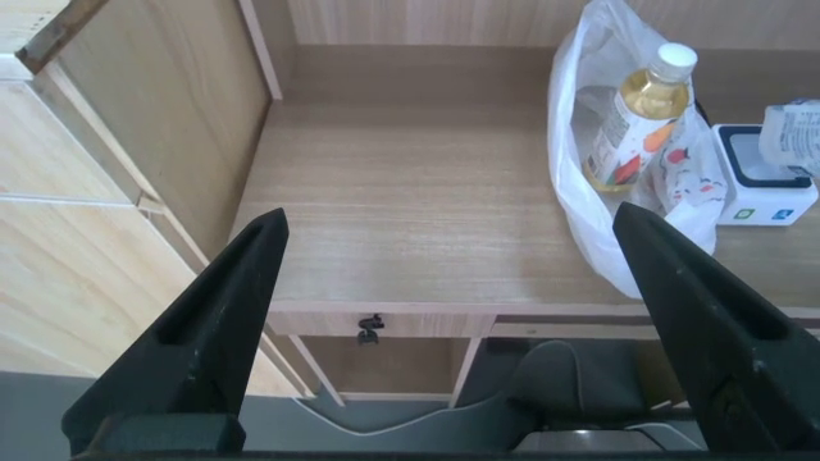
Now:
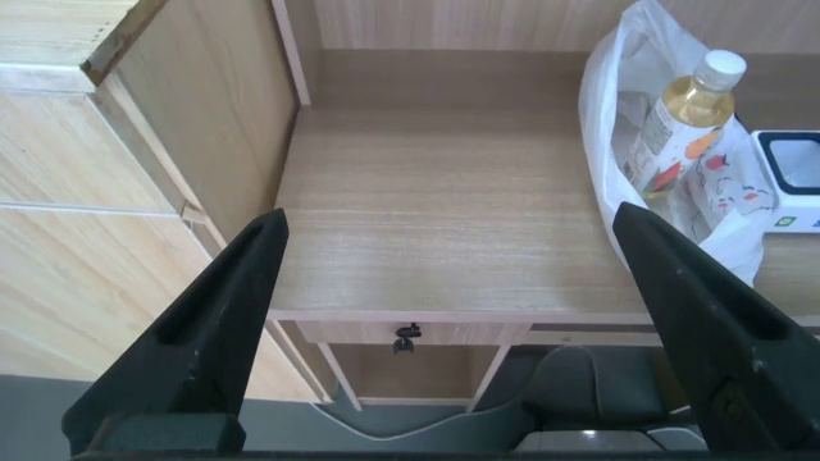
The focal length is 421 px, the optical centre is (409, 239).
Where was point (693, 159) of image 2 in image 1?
[653, 152]
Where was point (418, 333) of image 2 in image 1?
[381, 324]
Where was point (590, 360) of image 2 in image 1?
[571, 354]
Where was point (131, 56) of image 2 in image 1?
[74, 46]
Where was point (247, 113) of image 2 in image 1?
[212, 106]
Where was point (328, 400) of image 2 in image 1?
[310, 395]
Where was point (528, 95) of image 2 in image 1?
[499, 90]
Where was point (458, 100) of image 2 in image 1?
[429, 95]
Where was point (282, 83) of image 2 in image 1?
[251, 78]
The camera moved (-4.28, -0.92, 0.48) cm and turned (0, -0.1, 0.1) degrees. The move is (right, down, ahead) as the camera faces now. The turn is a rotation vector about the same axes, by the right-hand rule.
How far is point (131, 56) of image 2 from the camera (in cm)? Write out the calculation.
Match in image 1: (74, 46)
Lens distortion: small
With the camera's turn undone = (74, 46) rotated by (0, 0.1, -0.1) degrees = (75, 47)
Shift in x = 75 - 131 = -56 px
Pixels from centre = 75 - 409 = -334 px
Depth = (focal length × move right - pixels from centre × move ahead) / shift = (421 × (-4.28) - (-334) × 0.48) / (-56) = (-1801.88 - (-160.32)) / (-56) = -1641.56 / (-56) = 29.3 cm
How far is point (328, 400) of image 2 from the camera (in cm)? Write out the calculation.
Match in image 1: (310, 395)
Lens distortion: small
With the camera's turn undone = (310, 395) rotated by (0, 0.1, -0.1) degrees = (311, 395)
Shift in x = 311 - 328 = -17 px
Pixels from centre = 311 - 409 = -98 px
Depth = (focal length × move right - pixels from centre × move ahead) / shift = (421 × (-4.28) - (-98) × 0.48) / (-17) = (-1801.88 - (-47.04)) / (-17) = -1754.84 / (-17) = 103.2 cm
